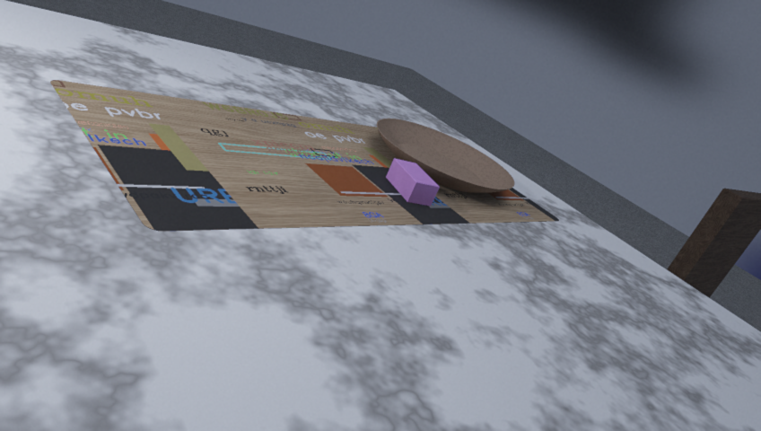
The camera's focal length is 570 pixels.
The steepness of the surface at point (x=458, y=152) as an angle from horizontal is 34 deg.
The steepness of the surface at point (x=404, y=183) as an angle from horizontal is 90 deg.
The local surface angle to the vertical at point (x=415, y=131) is 53 deg.
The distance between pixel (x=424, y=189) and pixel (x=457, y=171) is 20.6 cm.
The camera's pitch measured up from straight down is 68 deg.
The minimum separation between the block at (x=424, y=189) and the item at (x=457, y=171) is 1.3 cm.
